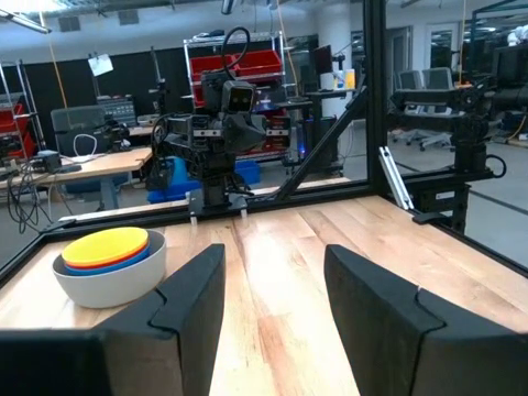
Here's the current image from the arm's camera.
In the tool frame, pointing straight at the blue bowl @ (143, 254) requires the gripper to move down.
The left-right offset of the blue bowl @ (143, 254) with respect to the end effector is 156 mm to the left.
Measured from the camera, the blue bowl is 506 mm away.
